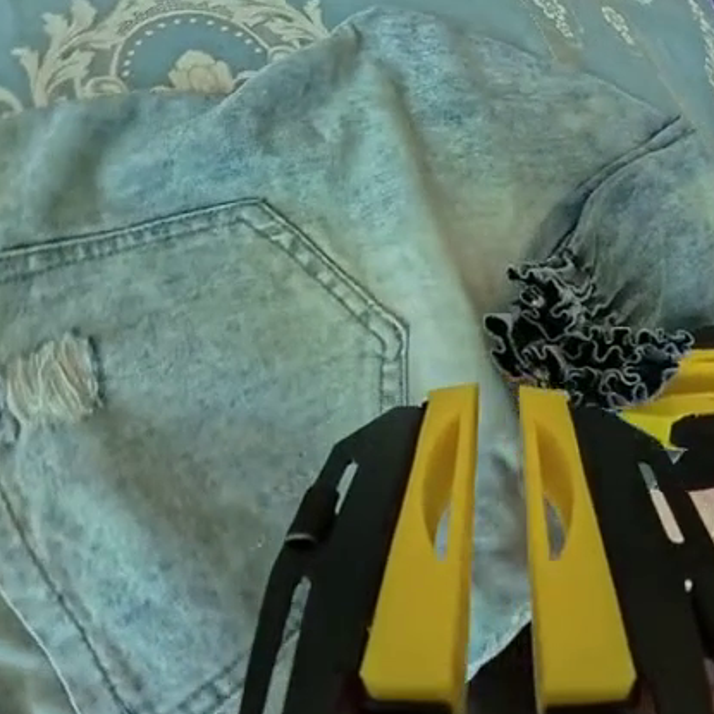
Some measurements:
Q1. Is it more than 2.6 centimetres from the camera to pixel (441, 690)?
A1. Yes.

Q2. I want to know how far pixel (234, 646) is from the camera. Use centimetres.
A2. 16.7

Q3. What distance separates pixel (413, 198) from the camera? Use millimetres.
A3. 244

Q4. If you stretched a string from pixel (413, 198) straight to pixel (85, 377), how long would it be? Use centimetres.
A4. 17.1

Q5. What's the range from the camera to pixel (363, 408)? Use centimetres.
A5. 22.9

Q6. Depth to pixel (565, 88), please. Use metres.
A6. 0.309

